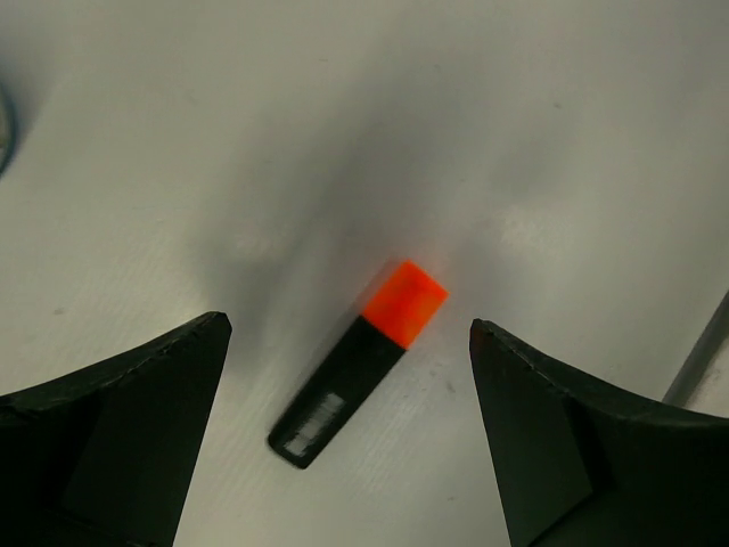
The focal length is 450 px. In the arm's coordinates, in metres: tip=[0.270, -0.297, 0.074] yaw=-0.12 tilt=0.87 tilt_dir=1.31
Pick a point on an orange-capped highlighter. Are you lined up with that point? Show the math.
Orange-capped highlighter: pixel (399, 312)
Spot straight below the gripper: (331, 311)
Gap right in the image ≈ 0.027 m
Gap up in the image ≈ 0.000 m
Image right, in the arm's axes = (cos(yaw), sin(yaw)) = (cos(-0.12), sin(-0.12)) = (0.993, -0.120)
Image up, in the arm's axes = (-sin(yaw), cos(yaw)) = (0.120, 0.993)
Move = gap right · image right + gap up · image up = 0.027 · (0.993, -0.120) + 0.000 · (0.120, 0.993) = (0.027, -0.003) m
New position = tip + move = (0.270, -0.297) + (0.027, -0.003) = (0.297, -0.300) m
Length of the move = √(0.027² + (-0.003)²) = 0.027 m
Lined up (within 0.02 m)? 0.027 ≥ 0.02, so no
